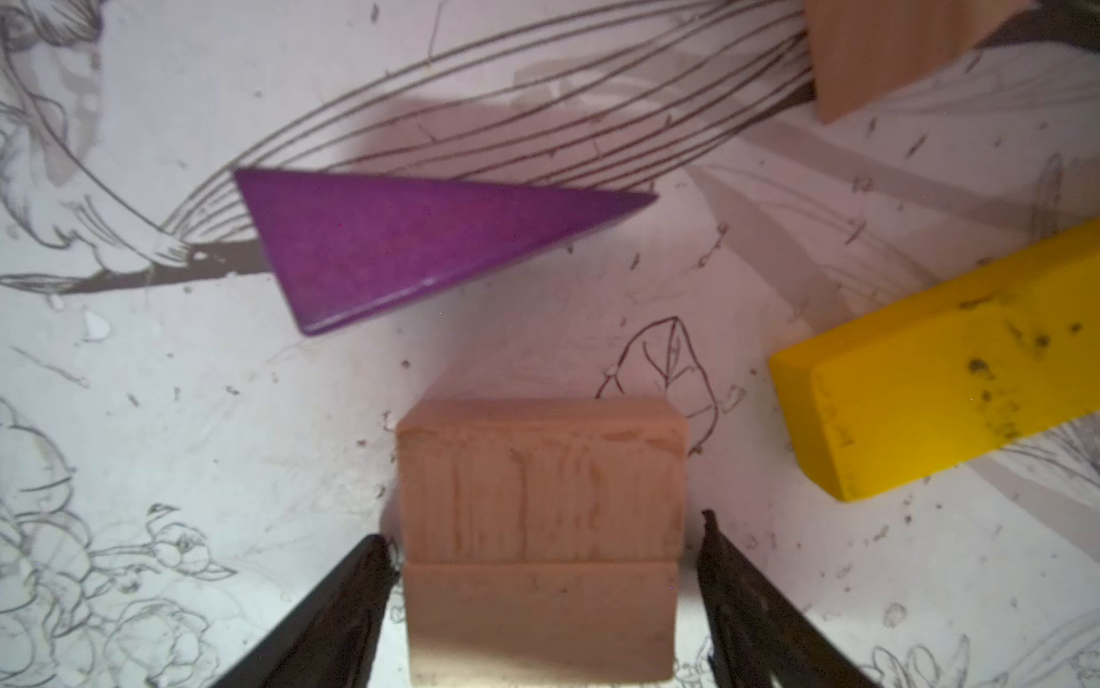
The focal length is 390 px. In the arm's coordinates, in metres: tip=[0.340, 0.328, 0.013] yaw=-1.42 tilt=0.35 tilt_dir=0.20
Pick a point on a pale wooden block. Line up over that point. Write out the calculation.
Pale wooden block: pixel (506, 624)
Where the gripper would land: (544, 557)
Offset right in the picture ~ -0.008 m
Offset up in the picture ~ -0.007 m
Picture right, in the arm's axes = (cos(yaw), sin(yaw)) = (cos(-1.42), sin(-1.42)) = (0.150, -0.989)
Picture up, in the arm's axes = (-sin(yaw), cos(yaw)) = (0.989, 0.150)
Move = offset right * picture right + offset up * picture up = -0.008 * (0.150, -0.989) + (-0.007) * (0.989, 0.150) = (-0.008, 0.007) m
New position = tip + move = (0.340, 0.328) + (-0.008, 0.007) = (0.332, 0.335) m
Distance to move = sqrt((-0.008)**2 + 0.007**2) = 0.011 m
Lined up to begin with (within 0.02 m)? 0.011 < 0.02, so yes
